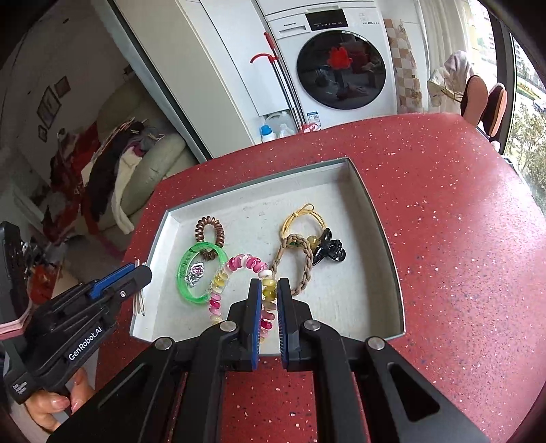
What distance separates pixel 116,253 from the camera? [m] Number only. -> 1.149
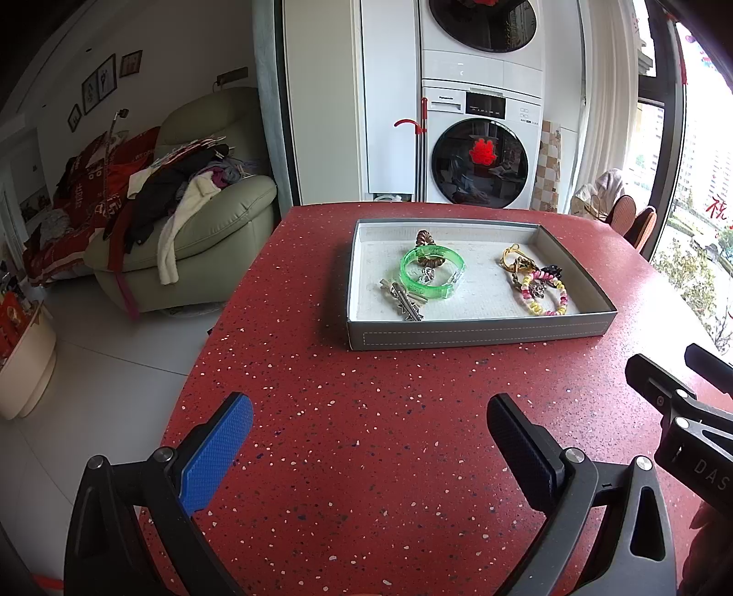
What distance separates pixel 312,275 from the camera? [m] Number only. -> 0.350
